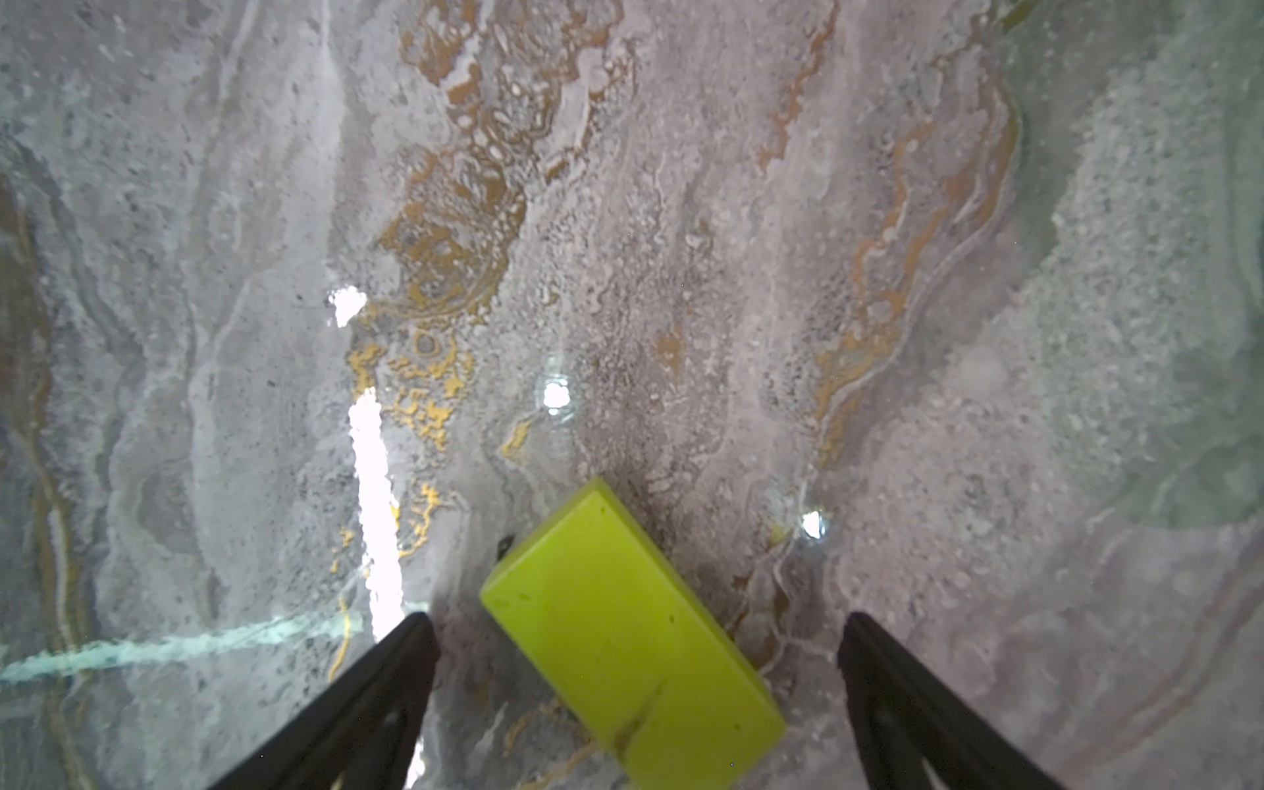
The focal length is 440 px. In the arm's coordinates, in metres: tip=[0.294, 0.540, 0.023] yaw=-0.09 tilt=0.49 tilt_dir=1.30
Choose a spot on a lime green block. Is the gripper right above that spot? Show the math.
Lime green block: pixel (586, 594)
Spot straight below the gripper: (635, 640)
Gap right in the picture ≈ -0.010 m
Gap up in the picture ≈ 0.014 m
Picture right, in the arm's axes = (cos(yaw), sin(yaw)) = (cos(-0.09), sin(-0.09)) = (0.996, -0.090)
Picture up, in the arm's axes = (-sin(yaw), cos(yaw)) = (0.090, 0.996)
Move = gap right × picture right + gap up × picture up = -0.010 × (0.996, -0.090) + 0.014 × (0.090, 0.996) = (-0.009, 0.015) m
Goal = tip + move = (0.294, 0.540) + (-0.009, 0.015) = (0.285, 0.555) m
Length of the move = √((-0.009)² + 0.015²) = 0.017 m
Lined up (within 0.02 m)? 0.017 < 0.02, so yes
